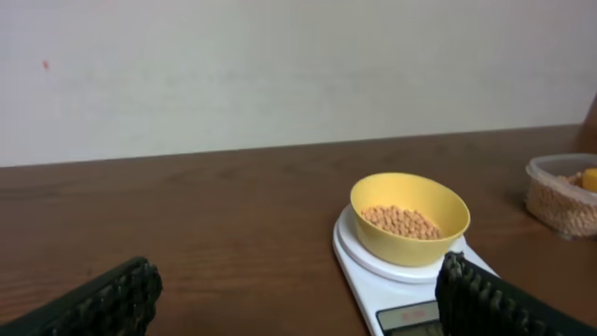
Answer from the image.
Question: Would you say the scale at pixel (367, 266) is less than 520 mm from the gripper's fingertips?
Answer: Yes

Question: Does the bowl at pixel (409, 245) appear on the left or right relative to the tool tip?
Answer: right

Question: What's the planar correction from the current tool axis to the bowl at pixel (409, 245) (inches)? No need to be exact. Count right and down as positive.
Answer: [4, 4]

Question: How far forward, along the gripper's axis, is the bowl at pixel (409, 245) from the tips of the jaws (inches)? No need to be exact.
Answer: 5

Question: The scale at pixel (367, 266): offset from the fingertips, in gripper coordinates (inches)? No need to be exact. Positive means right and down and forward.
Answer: [3, 6, 6]

